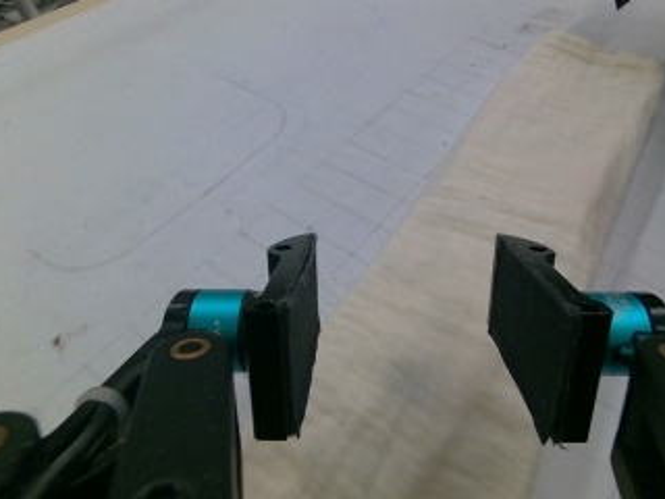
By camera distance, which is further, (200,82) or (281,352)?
(200,82)

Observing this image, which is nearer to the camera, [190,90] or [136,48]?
[190,90]

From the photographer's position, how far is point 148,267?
0.20 m

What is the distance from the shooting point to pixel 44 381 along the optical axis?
0.548 feet

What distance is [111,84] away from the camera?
0.29 meters

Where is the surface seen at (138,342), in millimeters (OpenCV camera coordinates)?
(-73, 35, 174)

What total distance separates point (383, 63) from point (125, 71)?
164 millimetres

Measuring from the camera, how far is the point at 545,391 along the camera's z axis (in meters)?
0.07

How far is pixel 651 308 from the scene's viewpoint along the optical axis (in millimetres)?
73

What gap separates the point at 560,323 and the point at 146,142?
0.23 meters

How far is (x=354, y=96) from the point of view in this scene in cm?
26.5

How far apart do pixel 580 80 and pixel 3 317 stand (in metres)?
0.29

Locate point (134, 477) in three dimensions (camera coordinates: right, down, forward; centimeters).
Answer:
(-2.1, 2.4, 4.8)

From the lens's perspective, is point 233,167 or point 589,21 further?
point 589,21

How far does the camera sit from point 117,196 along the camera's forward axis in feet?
0.73

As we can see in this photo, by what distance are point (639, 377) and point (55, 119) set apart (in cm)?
30.2

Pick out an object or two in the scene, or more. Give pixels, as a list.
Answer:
- cloth [479, 194]

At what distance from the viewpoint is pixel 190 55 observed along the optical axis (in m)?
0.30
